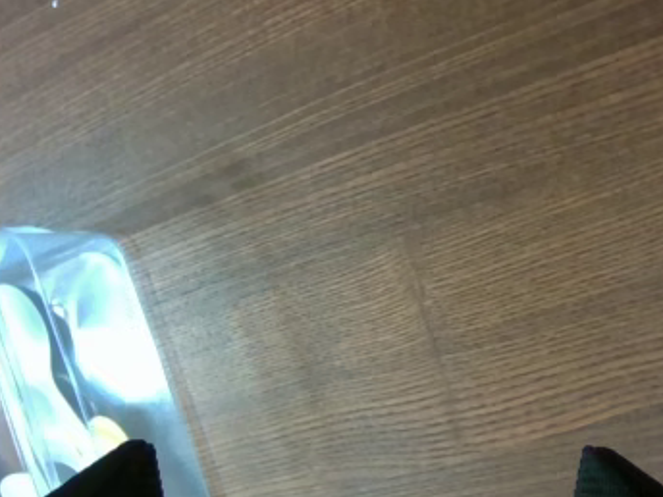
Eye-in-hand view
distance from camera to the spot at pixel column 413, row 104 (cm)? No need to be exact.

27

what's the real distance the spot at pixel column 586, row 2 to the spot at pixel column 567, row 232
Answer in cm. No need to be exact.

9

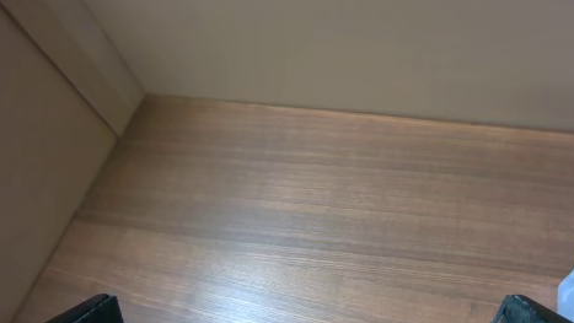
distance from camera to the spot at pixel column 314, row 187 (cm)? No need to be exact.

62

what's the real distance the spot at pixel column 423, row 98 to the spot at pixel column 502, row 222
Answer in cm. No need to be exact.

22

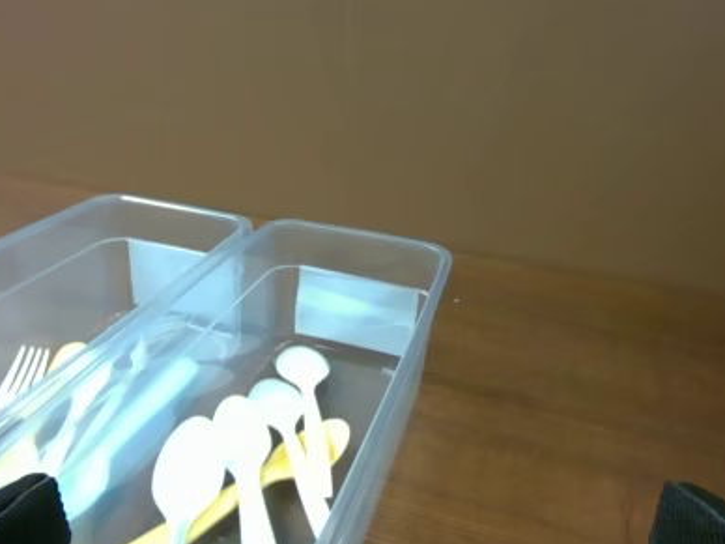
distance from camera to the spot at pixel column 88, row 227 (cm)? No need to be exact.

44

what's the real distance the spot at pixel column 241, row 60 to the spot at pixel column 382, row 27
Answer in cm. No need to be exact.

15

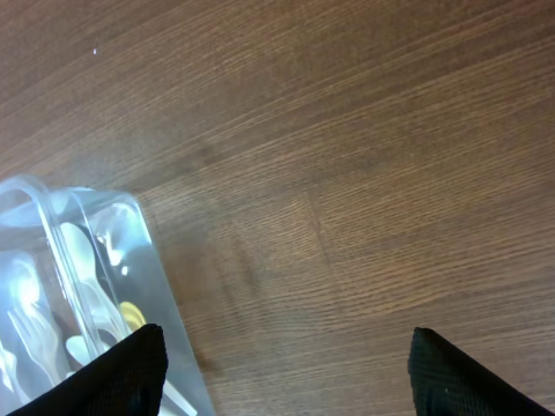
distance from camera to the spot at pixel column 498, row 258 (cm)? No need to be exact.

24

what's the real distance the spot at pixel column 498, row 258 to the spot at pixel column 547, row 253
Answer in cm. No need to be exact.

3

